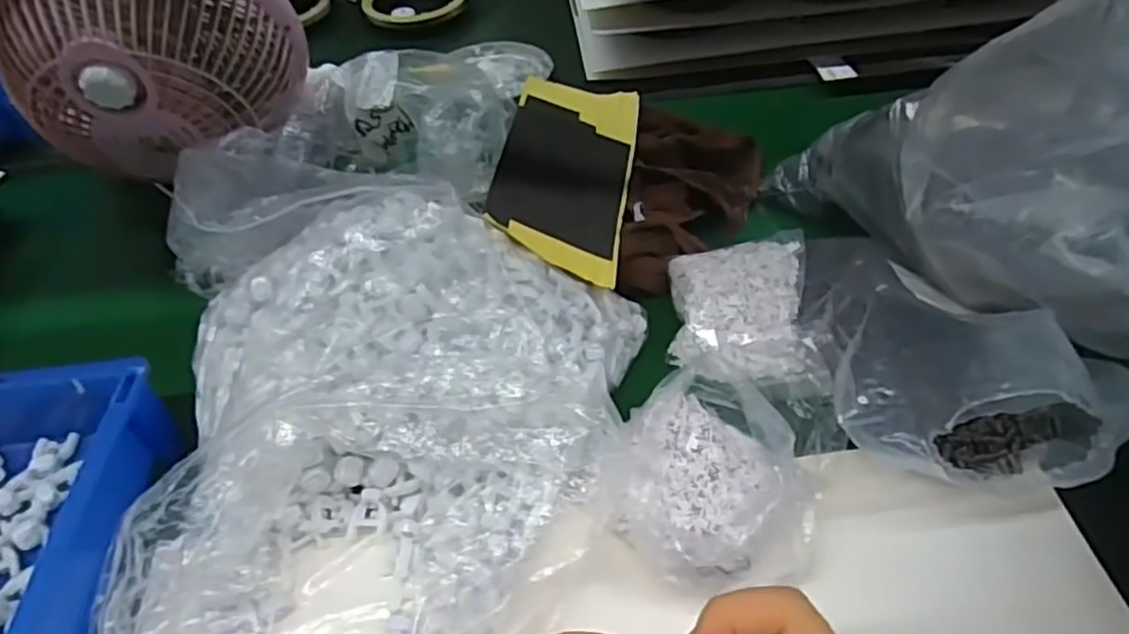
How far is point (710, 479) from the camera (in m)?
0.353
